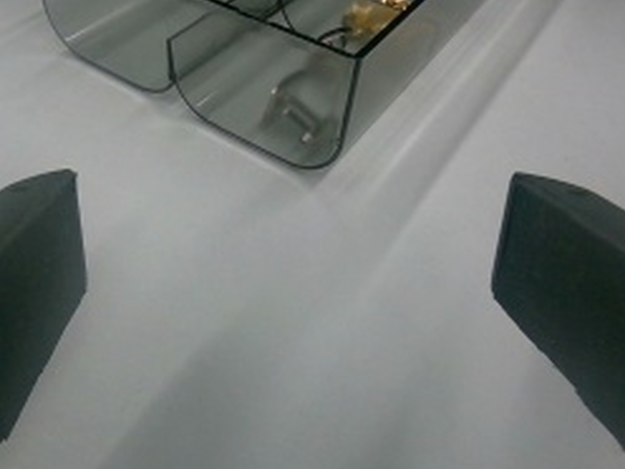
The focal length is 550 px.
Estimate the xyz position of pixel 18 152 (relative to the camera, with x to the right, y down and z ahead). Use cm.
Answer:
(-9.1, -2.5, 15.9)

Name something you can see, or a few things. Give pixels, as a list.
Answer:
- clear plastic box [273,26]

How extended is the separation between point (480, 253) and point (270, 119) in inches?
2.72

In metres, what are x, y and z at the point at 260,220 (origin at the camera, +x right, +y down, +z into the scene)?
(-0.015, -0.004, 0.154)

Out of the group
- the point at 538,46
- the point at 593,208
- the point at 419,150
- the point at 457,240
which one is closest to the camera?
the point at 593,208

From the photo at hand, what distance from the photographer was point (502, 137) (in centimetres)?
18.8

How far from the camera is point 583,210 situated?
78 millimetres

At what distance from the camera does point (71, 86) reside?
18.1 cm

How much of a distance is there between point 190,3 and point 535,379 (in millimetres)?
127

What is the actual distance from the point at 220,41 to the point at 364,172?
0.058 metres

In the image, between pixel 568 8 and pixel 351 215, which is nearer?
pixel 351 215

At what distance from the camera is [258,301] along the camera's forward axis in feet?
0.448

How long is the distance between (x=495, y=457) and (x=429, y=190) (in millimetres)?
77

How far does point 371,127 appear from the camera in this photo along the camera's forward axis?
18.5 centimetres

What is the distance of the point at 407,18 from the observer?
143 mm

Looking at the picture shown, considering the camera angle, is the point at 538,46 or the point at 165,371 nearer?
the point at 165,371

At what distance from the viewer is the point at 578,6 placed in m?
0.252

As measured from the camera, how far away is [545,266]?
8.2cm
